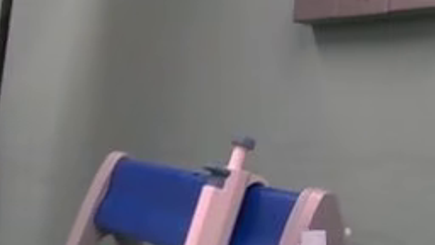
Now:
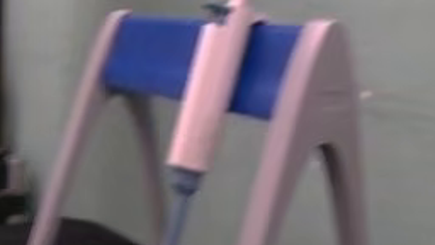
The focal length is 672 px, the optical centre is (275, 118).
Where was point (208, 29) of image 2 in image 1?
[206, 191]
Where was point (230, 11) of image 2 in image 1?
[228, 173]
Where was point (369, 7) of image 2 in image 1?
[353, 147]
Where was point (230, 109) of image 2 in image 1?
out of view
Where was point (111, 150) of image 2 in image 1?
out of view
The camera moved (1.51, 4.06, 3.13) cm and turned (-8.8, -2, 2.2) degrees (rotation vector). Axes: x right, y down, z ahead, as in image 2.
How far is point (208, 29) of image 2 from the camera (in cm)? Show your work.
In image 1: (206, 191)
Lens distortion: small
Without the rotation = (206, 191) rotated by (8.8, 2, -2.2) degrees = (231, 90)
Parallax in y = 90 − 29 = 61 px
Pixels from centre = 90 − 118 = -28 px
Depth = (focal length × move down − pixels from centre × move ahead) ÷ parallax = (672 × 4.06 − (-28) × 3.13) ÷ 61 = (2728.32 − (-87.64)) ÷ 61 = 2815.96 ÷ 61 = 46.2 cm
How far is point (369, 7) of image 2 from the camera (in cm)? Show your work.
In image 1: (353, 147)
Lens distortion: small
Without the rotation = (353, 147) rotated by (8.8, 2, -2.2) degrees = (376, 40)
Parallax in y = 40 − 7 = 33 px
Pixels from centre = 40 − 118 = -78 px
Depth = (focal length × move down − pixels from centre × move ahead) ÷ parallax = (672 × 4.06 − (-78) × 3.13) ÷ 33 = (2728.32 − (-244.14)) ÷ 33 = 2972.46 ÷ 33 = 90.1 cm
